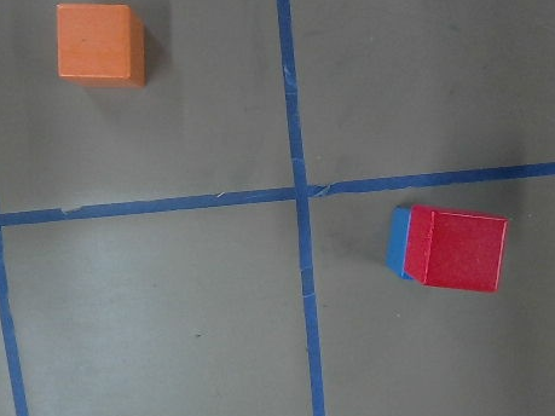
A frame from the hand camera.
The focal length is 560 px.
| point (x=247, y=63) camera distance | 43.5cm. |
| dist point (x=85, y=226) to point (x=460, y=133) | 30.2cm. |
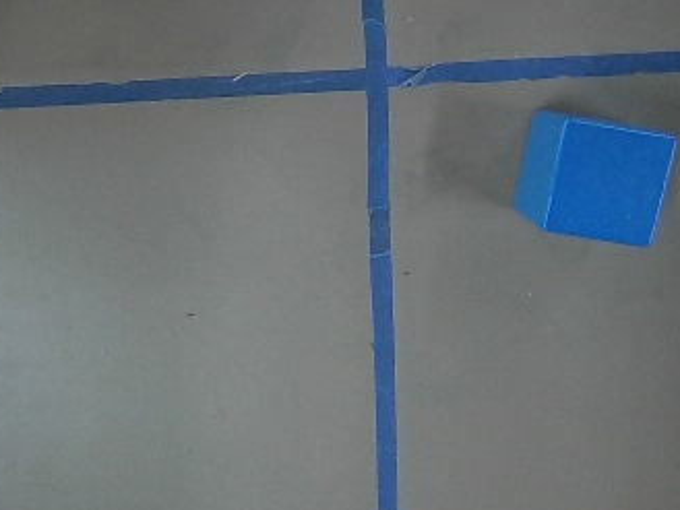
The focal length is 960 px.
| point (x=480, y=420) camera distance | 48.3cm. |
| dist point (x=511, y=368) to point (x=416, y=469) | 6.9cm. |
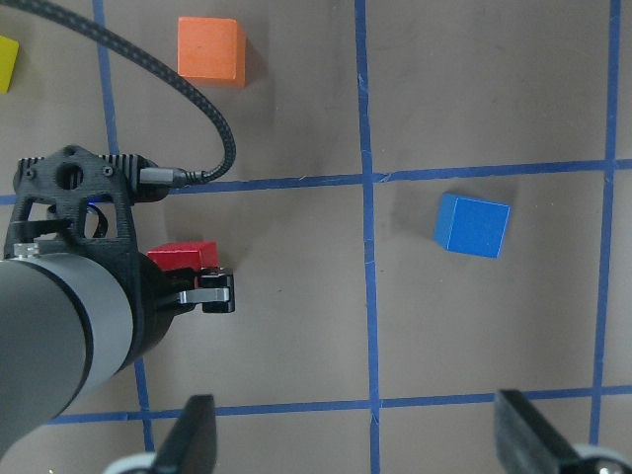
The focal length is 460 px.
| point (x=34, y=32) camera distance | 42.3cm. |
| dist point (x=184, y=253) to point (x=604, y=422) | 47.2cm. |
